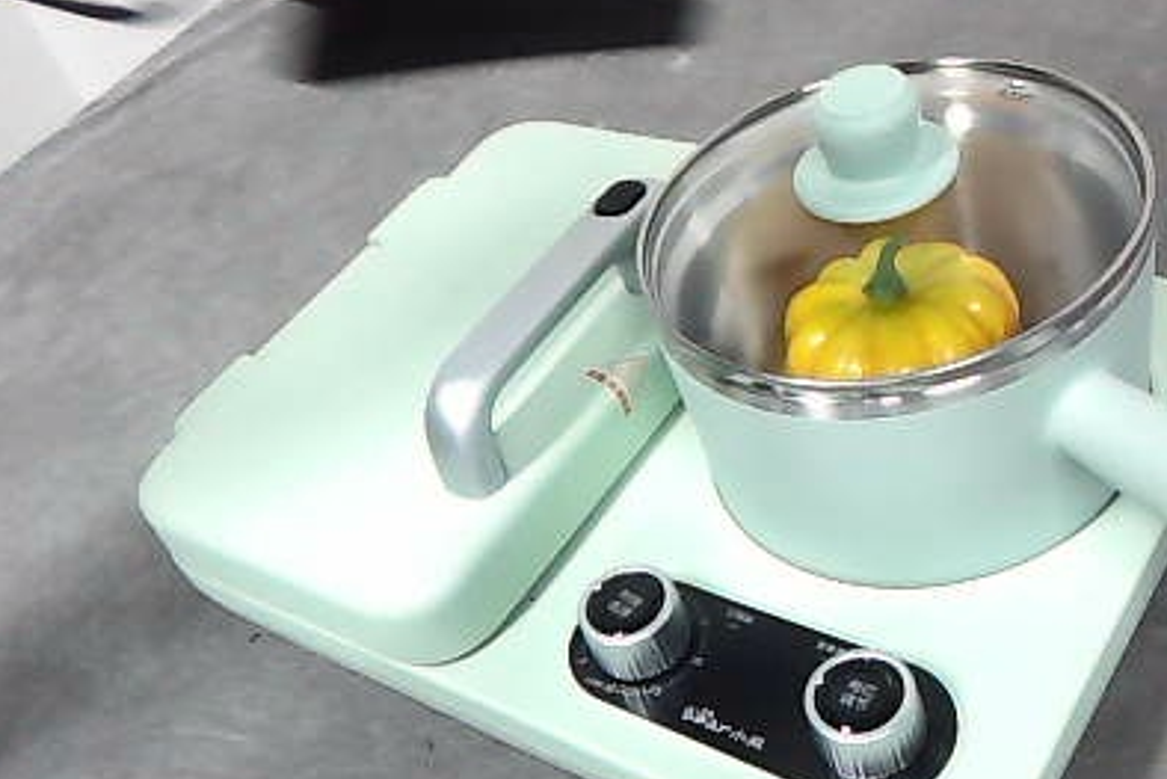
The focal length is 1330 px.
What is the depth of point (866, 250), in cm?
45.1
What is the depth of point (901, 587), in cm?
42.6
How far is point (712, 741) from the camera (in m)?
0.40
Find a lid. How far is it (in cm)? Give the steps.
Position in the image: (1008, 161)
Endpoints: (656, 301), (1149, 163)
Apparent span = √((1149 − 656)² + (301 − 163)²) = 512 px
Actual span ≈ 15.3 cm
Distance = focal length × actual span ÷ apparent span = 1330 × 15.3 ÷ 512 = 39.7 cm
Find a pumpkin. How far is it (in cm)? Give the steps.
Position in the image: (904, 306)
Endpoints: (789, 308), (1017, 308)
Apparent span = 1017 − 789 = 228 px
Actual span ≈ 7.6 cm
Distance = focal length × actual span ÷ apparent span = 1330 × 7.6 ÷ 228 = 44.3 cm
